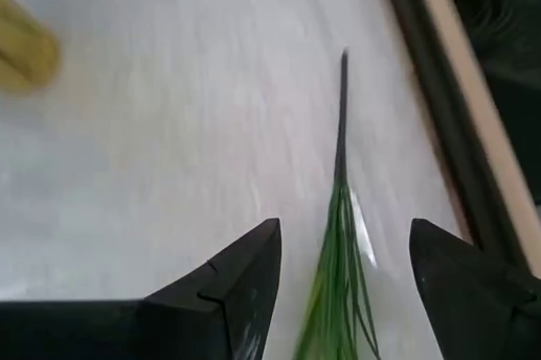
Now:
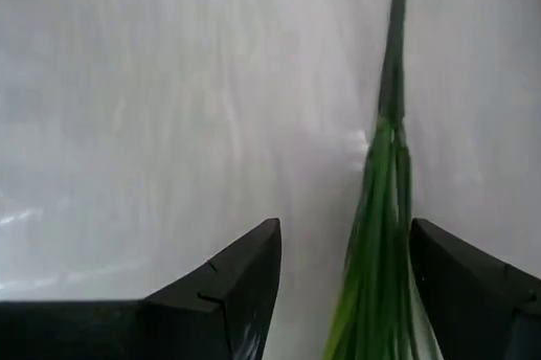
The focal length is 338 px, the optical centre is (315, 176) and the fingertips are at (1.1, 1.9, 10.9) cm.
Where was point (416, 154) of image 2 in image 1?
[358, 205]
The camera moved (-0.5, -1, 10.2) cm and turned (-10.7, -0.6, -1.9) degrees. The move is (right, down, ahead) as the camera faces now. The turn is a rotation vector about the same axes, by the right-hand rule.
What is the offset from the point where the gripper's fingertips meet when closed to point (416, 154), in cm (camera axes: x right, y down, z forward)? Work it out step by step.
Same point in image 1: (358, 205)
Lens distortion: small
With the camera's turn undone = (358, 205) rotated by (10.7, 0.6, 1.9) degrees = (362, 143)
Parallax in x = 362 - 416 = -54 px
Pixels from centre = 362 - 315 = 47 px
Depth = (focal length * move right - pixels from centre * move ahead) / parallax = (338 * (-0.5) - 47 * 10.2) / (-54) = (-169 - 479.4) / (-54) = -648.4 / (-54) = 12.0 cm
Right of the camera = (x - centre x) * depth / focal length = (416 - 315) * 12.0 / 338 = 3.6 cm
Down from the camera = (y - centre y) * depth / focal length = (154 - 176) * 12.0 / 338 = -0.8 cm
From the fingertips = (right, down, depth) - fingertips = (3.6, -0.8, 12.0) - (1.1, 1.9, 10.9) = (2.5, -2.7, 1.1) cm
Between the fingers? no
